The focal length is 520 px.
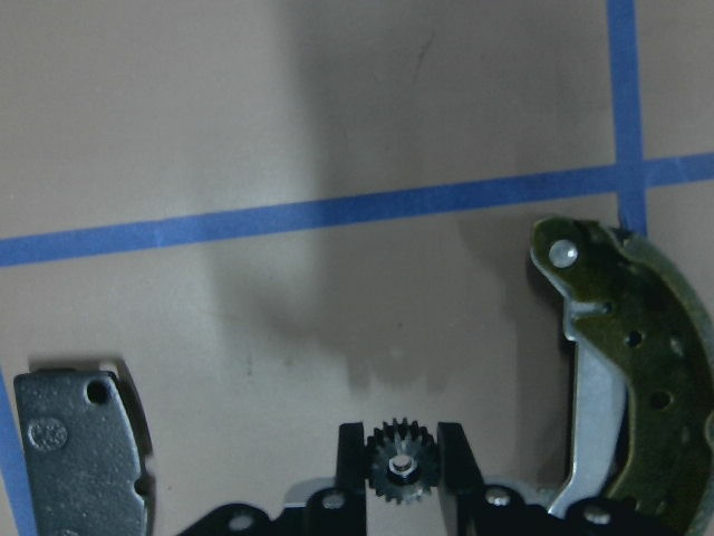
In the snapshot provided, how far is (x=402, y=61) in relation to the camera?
6.97 inches

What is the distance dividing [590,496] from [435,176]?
0.133 meters

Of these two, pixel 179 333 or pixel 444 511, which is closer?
pixel 444 511

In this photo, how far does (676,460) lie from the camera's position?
185 mm

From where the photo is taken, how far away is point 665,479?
187mm

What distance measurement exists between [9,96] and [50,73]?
0.053 feet

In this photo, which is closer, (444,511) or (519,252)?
(444,511)

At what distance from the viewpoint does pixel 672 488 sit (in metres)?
0.187

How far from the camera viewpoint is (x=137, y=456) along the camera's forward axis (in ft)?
0.615

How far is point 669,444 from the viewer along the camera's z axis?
18.5 centimetres

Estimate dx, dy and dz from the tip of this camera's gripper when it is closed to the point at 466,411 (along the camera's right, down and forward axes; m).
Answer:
(0.029, -0.003, 0.040)

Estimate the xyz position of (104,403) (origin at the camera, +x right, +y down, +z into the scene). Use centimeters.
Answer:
(-9.1, 4.8, 18.4)

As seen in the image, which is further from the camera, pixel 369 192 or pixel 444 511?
pixel 369 192

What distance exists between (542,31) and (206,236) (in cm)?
13.6

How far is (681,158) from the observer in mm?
187

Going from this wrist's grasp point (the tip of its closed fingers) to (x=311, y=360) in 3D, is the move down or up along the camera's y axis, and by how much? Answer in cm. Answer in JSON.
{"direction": "up", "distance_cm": 2.4}

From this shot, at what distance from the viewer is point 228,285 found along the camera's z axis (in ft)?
0.614

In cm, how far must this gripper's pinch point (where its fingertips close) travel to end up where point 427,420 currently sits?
4.2

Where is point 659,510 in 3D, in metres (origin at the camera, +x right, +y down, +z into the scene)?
(0.110, 0.089, 0.190)

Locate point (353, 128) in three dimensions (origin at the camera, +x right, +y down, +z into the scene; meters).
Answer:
(-0.002, -0.049, 0.180)

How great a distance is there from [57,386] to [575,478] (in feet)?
0.629

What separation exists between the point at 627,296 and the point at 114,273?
178 mm

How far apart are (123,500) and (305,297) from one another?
0.100m

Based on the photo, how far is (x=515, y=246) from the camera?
0.189 m

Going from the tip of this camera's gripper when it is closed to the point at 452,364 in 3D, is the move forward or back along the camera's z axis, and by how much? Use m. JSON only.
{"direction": "forward", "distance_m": 0.036}
